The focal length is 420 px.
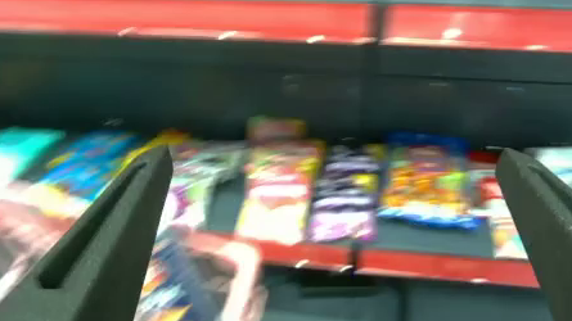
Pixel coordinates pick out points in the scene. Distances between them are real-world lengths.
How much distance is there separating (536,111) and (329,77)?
0.414 metres

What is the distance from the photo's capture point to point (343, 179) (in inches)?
31.71

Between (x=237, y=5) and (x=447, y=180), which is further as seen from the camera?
(x=447, y=180)

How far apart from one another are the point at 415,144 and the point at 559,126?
29.2cm

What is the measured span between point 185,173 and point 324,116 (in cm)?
30.9

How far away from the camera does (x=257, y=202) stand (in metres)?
0.761

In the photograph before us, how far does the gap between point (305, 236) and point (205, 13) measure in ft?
1.312

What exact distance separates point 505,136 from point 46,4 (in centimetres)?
82.8

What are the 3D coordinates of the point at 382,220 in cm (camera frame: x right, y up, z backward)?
(17.1, -10.6, -73.0)

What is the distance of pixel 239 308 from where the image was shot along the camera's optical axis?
41.5cm

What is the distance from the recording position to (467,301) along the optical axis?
1.025 metres

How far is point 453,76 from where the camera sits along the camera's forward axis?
78.9 cm

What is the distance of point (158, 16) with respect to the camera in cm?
49.7

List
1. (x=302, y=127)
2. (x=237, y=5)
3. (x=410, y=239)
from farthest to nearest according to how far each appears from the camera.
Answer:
(x=302, y=127), (x=410, y=239), (x=237, y=5)

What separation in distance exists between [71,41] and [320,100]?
514 mm

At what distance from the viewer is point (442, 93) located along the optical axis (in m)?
0.814

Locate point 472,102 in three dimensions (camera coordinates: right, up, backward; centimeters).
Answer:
(36.9, 11.5, -81.6)

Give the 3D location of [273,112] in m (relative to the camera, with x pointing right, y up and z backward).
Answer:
(-0.026, 0.102, -0.906)

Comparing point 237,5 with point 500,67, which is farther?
point 500,67

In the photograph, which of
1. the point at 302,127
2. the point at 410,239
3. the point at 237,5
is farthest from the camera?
the point at 302,127

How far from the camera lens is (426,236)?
70.3 cm

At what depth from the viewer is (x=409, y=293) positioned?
3.418 ft

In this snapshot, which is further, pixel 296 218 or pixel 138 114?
pixel 138 114
